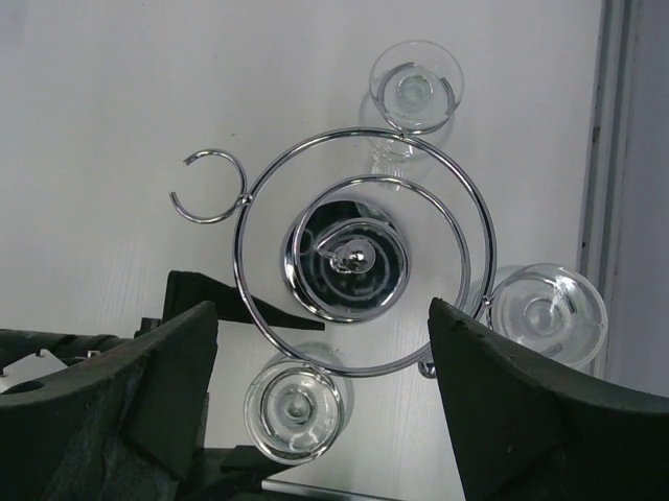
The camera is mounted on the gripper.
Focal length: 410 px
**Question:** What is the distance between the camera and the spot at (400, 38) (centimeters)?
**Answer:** Somewhere near 48.4 centimeters.

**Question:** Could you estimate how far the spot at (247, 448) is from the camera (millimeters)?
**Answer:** I'd estimate 288 millimeters.

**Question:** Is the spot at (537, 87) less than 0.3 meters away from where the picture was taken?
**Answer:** No

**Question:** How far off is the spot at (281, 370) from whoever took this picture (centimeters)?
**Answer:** Estimated at 23.5 centimeters.

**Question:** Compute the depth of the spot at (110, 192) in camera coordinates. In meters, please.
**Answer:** Roughly 0.489 meters.

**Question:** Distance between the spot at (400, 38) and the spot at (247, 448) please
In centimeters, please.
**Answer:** Straight line: 46.3 centimeters.

